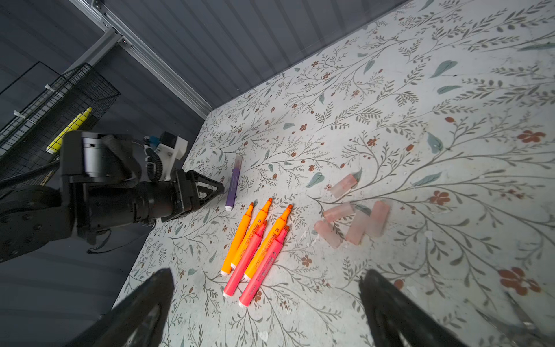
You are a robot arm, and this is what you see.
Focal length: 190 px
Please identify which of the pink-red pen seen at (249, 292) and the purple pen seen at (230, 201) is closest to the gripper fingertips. pink-red pen
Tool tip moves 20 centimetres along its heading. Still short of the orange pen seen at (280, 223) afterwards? No.
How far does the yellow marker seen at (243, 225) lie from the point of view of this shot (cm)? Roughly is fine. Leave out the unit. 35
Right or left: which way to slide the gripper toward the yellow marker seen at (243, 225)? left
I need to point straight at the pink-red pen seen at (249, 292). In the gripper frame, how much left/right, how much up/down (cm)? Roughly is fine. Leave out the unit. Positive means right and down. -3, 18
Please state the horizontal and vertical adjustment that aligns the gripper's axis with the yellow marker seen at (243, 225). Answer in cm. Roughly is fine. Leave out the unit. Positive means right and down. -5, 15
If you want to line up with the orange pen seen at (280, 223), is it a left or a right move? right
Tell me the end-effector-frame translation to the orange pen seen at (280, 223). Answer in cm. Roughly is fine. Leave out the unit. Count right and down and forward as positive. 2, 11, 17
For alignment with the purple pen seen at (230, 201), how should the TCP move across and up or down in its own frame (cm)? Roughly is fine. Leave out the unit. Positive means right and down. -8, 15
